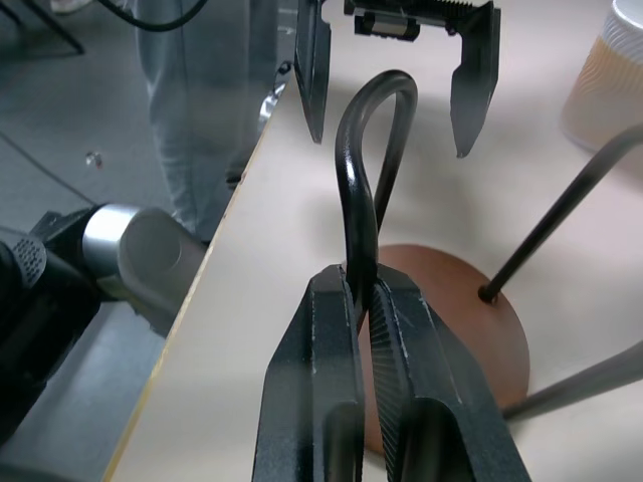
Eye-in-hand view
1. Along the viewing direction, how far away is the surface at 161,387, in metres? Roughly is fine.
about 0.18 m
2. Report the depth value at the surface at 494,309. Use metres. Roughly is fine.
about 0.20 m
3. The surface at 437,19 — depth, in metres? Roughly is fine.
about 0.20 m
